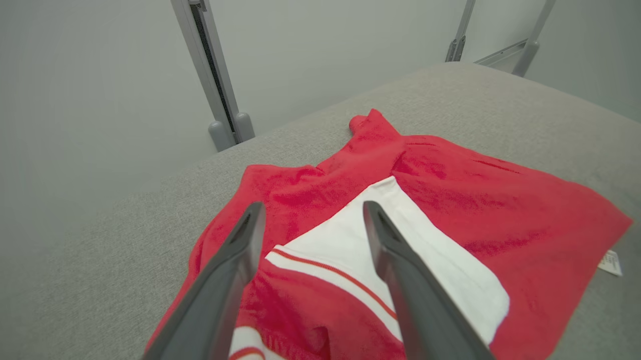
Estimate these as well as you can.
As far as I can tell, the spot at (x=136, y=168) is 22 inches from the camera.
The z-distance from the camera to the spot at (x=438, y=334) is 2 inches.
Of the spot at (x=309, y=185) and the spot at (x=225, y=195), the camera is closer to the spot at (x=309, y=185).
The Euclidean distance from the spot at (x=136, y=168) to the spot at (x=102, y=178) measures 3 inches.
Comparing the spot at (x=187, y=76) and the spot at (x=106, y=319), the smaller distance from the camera belongs to the spot at (x=106, y=319).
Looking through the camera, the spot at (x=102, y=178) is about 21 inches away.
